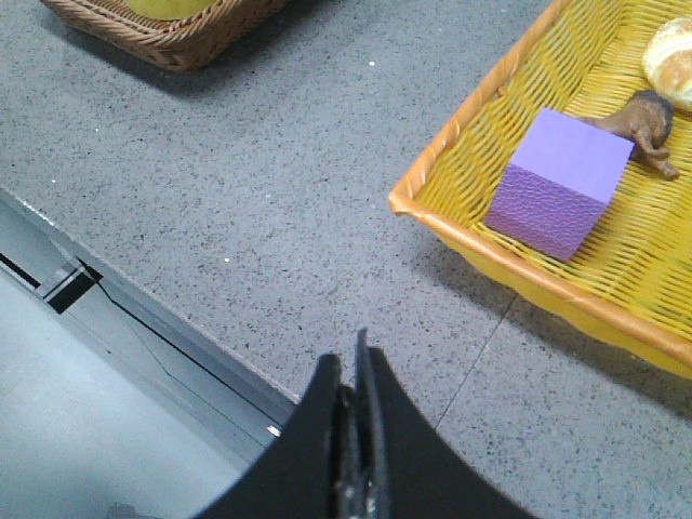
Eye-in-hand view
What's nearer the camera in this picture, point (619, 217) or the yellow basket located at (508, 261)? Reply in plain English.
Looking at point (619, 217) and the yellow basket located at (508, 261), what sits nearer the lens is the yellow basket located at (508, 261).
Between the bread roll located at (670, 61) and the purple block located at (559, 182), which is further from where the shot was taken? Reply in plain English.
Between the purple block located at (559, 182) and the bread roll located at (670, 61), the one lying at greater depth is the bread roll.
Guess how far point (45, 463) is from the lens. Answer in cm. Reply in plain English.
From the viewpoint of this photo, point (45, 463) is 109.3cm away.
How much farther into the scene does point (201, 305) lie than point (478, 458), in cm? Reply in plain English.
In this image, point (201, 305) is behind point (478, 458) by roughly 5.8cm.
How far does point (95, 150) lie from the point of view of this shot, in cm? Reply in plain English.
Along the camera's viewing axis, point (95, 150) is 43.6cm out.
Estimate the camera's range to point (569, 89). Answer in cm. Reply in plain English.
From the lens, point (569, 89) is about 44.2cm away.
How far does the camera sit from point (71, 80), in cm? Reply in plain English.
Measured from the camera, point (71, 80) is 48.8cm away.
